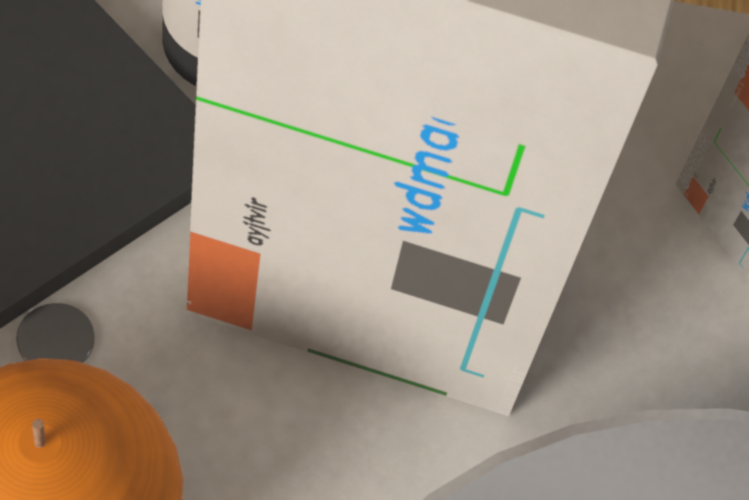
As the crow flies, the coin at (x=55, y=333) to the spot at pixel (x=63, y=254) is 2.3 cm.
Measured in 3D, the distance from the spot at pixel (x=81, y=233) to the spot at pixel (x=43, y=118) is 4.1 cm.
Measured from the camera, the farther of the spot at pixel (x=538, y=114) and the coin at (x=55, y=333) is the coin at (x=55, y=333).
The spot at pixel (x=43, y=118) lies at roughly 50.7 cm from the camera.
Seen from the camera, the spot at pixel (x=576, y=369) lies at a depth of 49.5 cm.
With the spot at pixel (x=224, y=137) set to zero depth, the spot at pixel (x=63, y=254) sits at 7.5 cm.
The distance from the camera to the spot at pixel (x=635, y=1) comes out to 35.1 cm.
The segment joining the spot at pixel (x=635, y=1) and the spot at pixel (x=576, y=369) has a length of 16.7 cm.
